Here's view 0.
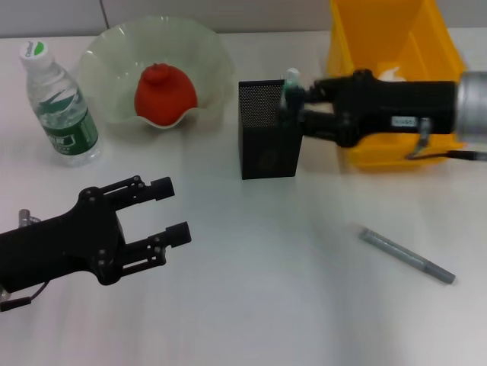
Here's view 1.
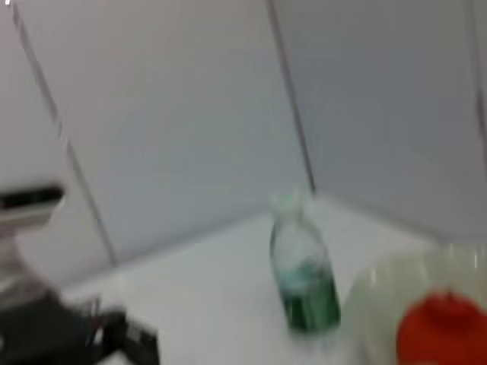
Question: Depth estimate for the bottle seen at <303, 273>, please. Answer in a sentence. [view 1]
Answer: The camera is separated from the bottle seen at <303, 273> by 0.449m.

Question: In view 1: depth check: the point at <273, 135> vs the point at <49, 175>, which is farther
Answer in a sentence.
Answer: Out of the point at <273, 135> and the point at <49, 175>, the one further from the camera is the point at <273, 135>.

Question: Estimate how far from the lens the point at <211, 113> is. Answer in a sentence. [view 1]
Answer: The camera's distance to the point at <211, 113> comes out to 0.824m.

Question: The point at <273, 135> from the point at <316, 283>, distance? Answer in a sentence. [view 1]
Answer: The real-world distance between the point at <273, 135> and the point at <316, 283> is approximately 0.468m.

